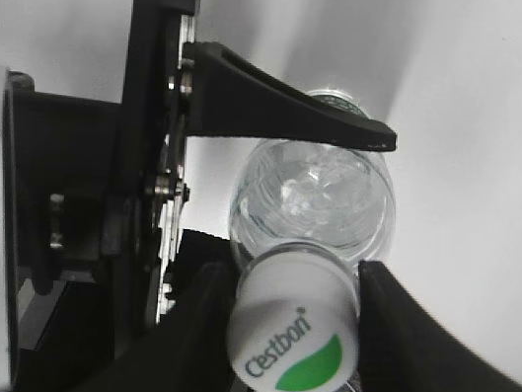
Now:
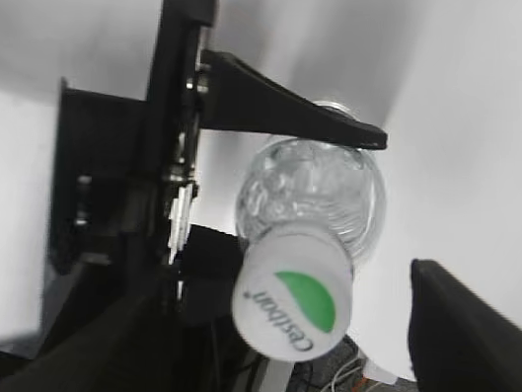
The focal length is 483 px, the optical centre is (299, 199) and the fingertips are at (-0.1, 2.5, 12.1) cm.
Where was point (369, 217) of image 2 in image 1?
[378, 228]
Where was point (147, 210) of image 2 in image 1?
[131, 229]
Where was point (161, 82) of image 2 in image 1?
[138, 83]
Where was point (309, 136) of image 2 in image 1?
[310, 139]
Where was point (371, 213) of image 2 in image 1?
[381, 223]
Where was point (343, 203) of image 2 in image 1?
[351, 213]
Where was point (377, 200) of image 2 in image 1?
[386, 208]
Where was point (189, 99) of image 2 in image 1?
[172, 100]
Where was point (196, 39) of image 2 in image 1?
[177, 30]
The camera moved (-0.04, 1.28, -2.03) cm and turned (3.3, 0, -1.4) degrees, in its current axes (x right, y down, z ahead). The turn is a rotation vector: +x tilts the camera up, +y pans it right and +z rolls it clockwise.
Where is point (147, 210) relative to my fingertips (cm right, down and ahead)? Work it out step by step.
In image 1: (131, 229)
Lens distortion: small
Corrected for the turn = (131, 229) rotated by (-3.3, 0, 1.4) degrees = (129, 253)
Disparity in y = 253 - 210 = 43 px
Pixels from centre = 253 - 199 = 54 px
Depth = (focal length * move down - pixels from centre * move ahead) / disparity = (483 * 1.28 - 54 * (-2.03)) / 43 = (618.24 - (-109.62)) / 43 = 727.86 / 43 = 16.9 cm
Right of the camera = (x - centre x) * depth / focal length = (147 - 299) * 16.9 / 483 = -5.3 cm
Down from the camera = (y - centre y) * depth / focal length = (210 - 199) * 16.9 / 483 = 0.4 cm
From the fingertips = (right, down, depth) - fingertips = (-5.3, 0.4, 16.9) - (-0.1, 2.5, 12.1) = (-5.2, -2.1, 4.8) cm
Is that point where the fingertips would close? no
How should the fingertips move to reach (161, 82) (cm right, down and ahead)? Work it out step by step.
In image 1: (138, 83)
Lens distortion: small
Corrected for the turn = (138, 83) rotated by (-3.3, 0, 1.4) degrees = (142, 108)
Disparity in y = 108 - 82 = 26 px
Pixels from centre = 108 - 199 = -91 px
Depth = (focal length * move down - pixels from centre * move ahead) / disparity = (483 * 1.28 - (-91) * (-2.03)) / 26 = (618.24 - 184.73) / 26 = 433.51 / 26 = 16.7 cm
Right of the camera = (x - centre x) * depth / focal length = (161 - 299) * 16.7 / 483 = -4.8 cm
Down from the camera = (y - centre y) * depth / focal length = (82 - 199) * 16.7 / 483 = -4.0 cm
From the fingertips = (right, down, depth) - fingertips = (-4.8, -4.0, 16.7) - (-0.1, 2.5, 12.1) = (-4.7, -6.5, 4.6) cm
Is that point where the fingertips would close? no
